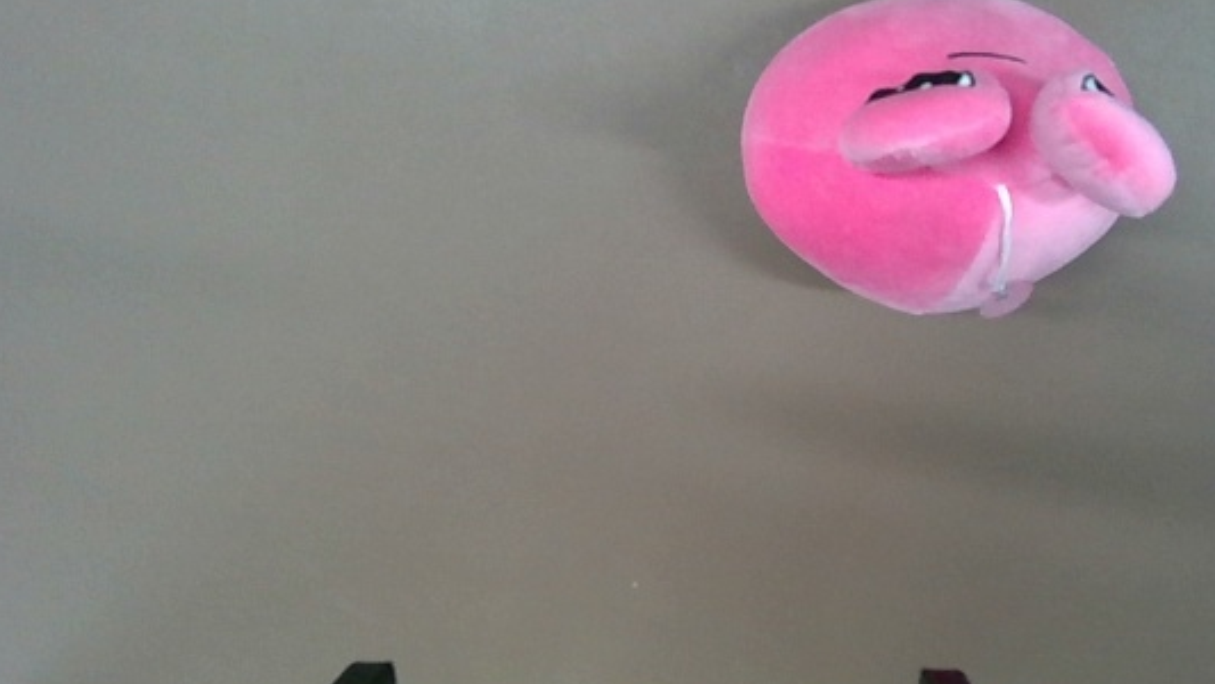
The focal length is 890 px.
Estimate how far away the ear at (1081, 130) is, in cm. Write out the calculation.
Physical span ≈ 6.0 cm
Opposite edges: (1037, 94), (1164, 198)
Span in the image = sqrt((1164 - 1037)^2 + (198 - 94)^2) = 164 px
Depth = focal length * physical span / span in the image = 890 * 6.0 / 164 = 32.6 cm
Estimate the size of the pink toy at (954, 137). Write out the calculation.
Physical span ≈ 16.1 cm
Opposite edges: (795, 251), (1089, 42)
Span in the image = sqrt((1089 - 795)^2 + (251 - 42)^2) = 361 px
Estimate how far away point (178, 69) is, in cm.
49.7
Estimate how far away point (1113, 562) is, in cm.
55.9
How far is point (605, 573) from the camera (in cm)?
58.9
